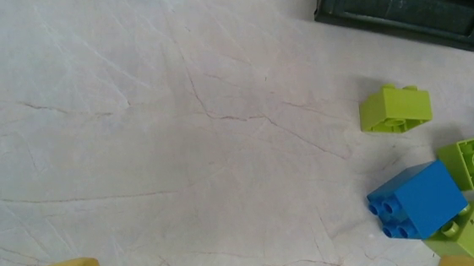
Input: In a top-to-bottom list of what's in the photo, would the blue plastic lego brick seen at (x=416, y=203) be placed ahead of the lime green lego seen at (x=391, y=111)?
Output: No
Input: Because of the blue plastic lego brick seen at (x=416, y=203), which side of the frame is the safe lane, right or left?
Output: Left
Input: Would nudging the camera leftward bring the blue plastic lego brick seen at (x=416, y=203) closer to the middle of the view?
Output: No
